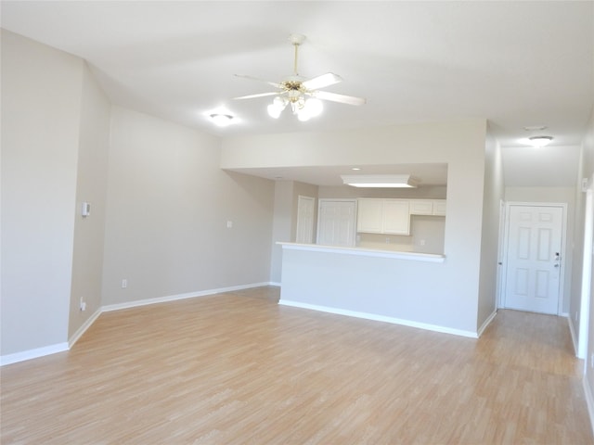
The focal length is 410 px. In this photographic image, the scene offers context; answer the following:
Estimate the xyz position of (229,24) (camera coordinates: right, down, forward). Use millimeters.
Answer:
(-484, -1425, 2916)

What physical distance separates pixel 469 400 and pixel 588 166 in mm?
2940

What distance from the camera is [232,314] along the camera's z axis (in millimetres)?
5613

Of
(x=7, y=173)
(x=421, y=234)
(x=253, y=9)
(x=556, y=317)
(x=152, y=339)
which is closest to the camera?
(x=253, y=9)

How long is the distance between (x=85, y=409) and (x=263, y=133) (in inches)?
186

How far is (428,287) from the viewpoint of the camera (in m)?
5.28

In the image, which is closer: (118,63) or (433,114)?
(118,63)

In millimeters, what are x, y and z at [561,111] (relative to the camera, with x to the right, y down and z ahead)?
(2900, -1214, 4438)

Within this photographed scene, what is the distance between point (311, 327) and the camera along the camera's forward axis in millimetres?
5125

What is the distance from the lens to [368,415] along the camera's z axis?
282 cm

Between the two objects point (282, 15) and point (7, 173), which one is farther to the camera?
point (7, 173)

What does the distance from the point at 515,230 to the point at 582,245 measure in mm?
2665

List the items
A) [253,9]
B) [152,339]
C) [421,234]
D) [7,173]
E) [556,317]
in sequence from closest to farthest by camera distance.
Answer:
[253,9] < [7,173] < [152,339] < [556,317] < [421,234]

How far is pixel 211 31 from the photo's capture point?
304 cm

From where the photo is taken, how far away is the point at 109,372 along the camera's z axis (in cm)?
336

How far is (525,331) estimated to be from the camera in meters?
5.53

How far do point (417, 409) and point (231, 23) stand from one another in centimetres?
309

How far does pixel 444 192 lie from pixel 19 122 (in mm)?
6752

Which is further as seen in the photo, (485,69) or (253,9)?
(485,69)

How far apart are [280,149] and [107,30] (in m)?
3.54

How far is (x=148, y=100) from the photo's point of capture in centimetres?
493

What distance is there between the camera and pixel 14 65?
332cm

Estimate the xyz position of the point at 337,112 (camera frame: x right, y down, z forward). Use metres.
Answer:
(0.50, -1.36, 5.02)
